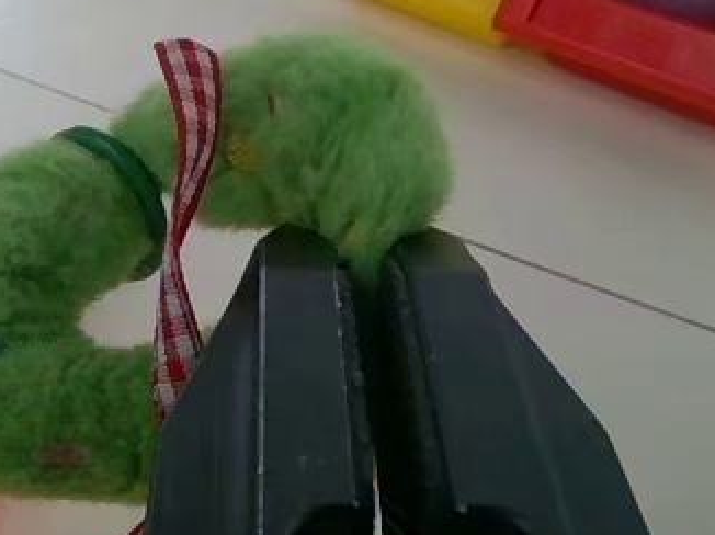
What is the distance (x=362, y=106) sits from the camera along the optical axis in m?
0.10

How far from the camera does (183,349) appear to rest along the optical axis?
0.10 meters

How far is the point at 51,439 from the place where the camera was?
0.294 feet

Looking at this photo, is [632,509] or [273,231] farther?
[273,231]

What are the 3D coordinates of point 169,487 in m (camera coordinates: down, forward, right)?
(0.016, 0.063, -0.014)

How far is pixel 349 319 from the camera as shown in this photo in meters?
0.08

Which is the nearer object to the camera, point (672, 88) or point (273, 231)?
point (273, 231)

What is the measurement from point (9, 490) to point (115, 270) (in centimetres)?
2.7

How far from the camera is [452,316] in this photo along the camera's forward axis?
0.08 meters

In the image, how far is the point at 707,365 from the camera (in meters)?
0.28

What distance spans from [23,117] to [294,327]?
369mm

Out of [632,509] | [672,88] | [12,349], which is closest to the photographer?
[632,509]

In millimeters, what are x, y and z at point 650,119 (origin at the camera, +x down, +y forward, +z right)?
(-60, 358, 117)

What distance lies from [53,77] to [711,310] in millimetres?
319

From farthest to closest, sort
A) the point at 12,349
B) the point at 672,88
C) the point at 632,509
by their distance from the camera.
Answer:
the point at 672,88, the point at 12,349, the point at 632,509

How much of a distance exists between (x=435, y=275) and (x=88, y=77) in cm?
38.1

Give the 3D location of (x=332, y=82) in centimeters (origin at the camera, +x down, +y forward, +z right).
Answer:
(-2.1, 9.6, -0.3)

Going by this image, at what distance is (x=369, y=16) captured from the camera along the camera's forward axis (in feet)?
1.45

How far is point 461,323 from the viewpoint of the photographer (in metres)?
0.08

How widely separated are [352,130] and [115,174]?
2.9 cm

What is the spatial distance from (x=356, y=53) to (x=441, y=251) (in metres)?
0.03

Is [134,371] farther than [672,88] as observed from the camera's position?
No

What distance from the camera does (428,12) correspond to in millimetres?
428
